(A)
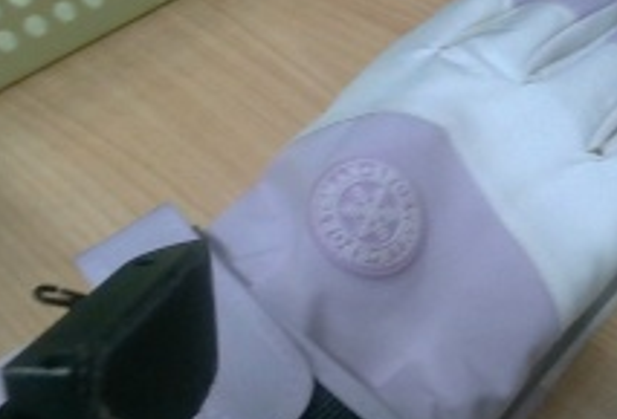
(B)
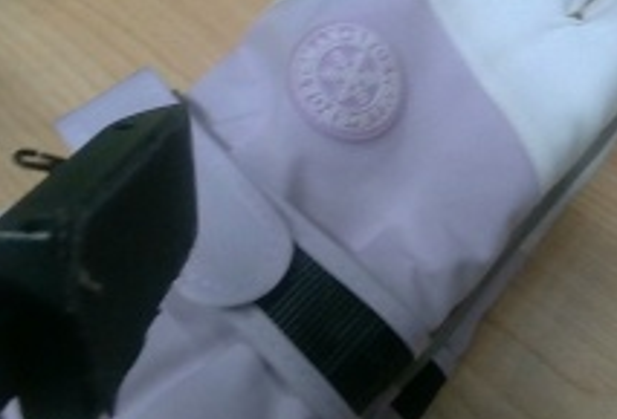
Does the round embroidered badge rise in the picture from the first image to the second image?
yes

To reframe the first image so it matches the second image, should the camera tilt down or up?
down

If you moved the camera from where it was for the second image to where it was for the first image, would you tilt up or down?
up

